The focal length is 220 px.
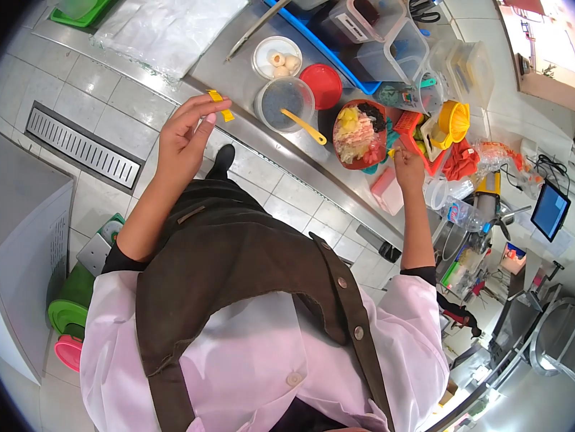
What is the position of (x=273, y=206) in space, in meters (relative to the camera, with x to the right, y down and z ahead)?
(-0.091, -0.065, 1.489)

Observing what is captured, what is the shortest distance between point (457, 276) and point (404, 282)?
165.7 centimetres

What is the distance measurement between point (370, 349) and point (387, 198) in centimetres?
51.8

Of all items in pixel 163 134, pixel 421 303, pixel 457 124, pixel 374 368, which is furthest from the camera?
pixel 457 124

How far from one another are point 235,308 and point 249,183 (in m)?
1.24

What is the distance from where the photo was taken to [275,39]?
35.1 cm

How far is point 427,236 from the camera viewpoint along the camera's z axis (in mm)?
371

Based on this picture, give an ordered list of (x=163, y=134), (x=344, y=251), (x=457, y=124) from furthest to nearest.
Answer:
1. (x=344, y=251)
2. (x=457, y=124)
3. (x=163, y=134)

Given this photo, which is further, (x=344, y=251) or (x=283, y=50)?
(x=344, y=251)

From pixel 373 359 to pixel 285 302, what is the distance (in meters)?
0.10

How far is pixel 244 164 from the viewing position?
1.25 meters

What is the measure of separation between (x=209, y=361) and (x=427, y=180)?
28.61 inches

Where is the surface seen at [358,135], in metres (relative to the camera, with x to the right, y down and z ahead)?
(0.158, -0.182, 0.462)

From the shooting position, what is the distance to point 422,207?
0.38 m

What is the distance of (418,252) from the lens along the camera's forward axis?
37.3 cm

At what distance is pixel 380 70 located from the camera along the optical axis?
34.8 centimetres

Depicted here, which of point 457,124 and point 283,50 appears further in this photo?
point 457,124

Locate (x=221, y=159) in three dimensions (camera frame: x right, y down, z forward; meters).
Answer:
(-0.363, -0.309, 1.157)

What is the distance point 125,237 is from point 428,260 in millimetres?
513

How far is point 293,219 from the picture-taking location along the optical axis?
1570 millimetres

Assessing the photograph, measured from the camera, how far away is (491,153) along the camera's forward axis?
562 mm

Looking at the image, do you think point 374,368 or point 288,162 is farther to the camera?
point 288,162

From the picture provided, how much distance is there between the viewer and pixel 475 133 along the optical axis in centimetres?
58.6
